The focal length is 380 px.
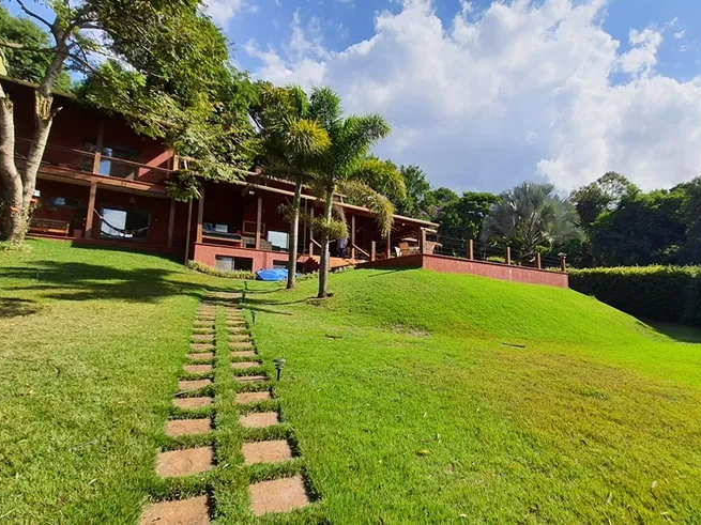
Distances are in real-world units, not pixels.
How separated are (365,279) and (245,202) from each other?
9.70 meters

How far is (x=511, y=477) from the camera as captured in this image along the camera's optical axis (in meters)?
2.69

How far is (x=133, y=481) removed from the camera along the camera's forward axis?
2507 mm

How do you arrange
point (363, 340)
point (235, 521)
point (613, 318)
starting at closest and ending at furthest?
point (235, 521) → point (363, 340) → point (613, 318)

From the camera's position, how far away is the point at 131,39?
8628 millimetres

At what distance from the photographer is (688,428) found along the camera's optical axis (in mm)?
3675

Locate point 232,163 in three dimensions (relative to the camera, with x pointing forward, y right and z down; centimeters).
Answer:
(1172, -343, -297)

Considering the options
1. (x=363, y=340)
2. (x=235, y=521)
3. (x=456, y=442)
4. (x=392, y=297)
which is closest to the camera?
(x=235, y=521)

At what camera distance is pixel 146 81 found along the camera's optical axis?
10072 millimetres

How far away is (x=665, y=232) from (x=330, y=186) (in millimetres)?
30084

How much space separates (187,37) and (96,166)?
35.7ft

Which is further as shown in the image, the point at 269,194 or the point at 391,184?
the point at 269,194

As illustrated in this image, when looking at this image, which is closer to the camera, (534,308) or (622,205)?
(534,308)

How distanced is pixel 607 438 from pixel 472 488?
69.5 inches

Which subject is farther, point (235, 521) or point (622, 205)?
point (622, 205)

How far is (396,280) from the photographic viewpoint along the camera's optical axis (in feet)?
40.8

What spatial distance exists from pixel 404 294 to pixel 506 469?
27.6 feet

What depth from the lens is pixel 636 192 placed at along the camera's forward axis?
32.5m

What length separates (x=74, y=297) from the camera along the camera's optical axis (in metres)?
8.35

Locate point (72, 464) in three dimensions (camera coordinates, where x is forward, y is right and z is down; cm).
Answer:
(265, -177, 130)

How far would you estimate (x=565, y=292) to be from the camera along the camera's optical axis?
607 inches

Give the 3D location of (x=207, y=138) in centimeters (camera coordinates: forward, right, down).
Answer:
(977, -346, -306)

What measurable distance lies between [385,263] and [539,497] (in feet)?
43.5
